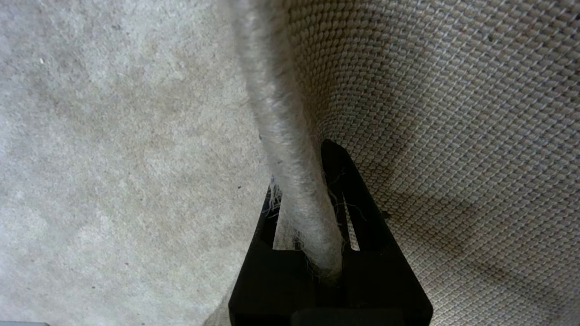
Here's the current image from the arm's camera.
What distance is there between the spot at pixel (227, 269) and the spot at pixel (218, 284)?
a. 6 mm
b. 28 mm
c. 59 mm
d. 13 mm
b. 28 mm

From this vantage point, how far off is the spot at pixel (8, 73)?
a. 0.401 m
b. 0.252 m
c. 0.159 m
b. 0.252 m

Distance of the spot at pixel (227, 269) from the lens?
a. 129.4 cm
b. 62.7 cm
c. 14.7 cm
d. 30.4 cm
d. 30.4 cm

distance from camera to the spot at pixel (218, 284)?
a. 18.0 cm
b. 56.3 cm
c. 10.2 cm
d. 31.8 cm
d. 31.8 cm

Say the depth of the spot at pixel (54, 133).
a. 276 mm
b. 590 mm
a. 276 mm

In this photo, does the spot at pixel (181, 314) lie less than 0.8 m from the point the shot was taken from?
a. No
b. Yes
b. Yes

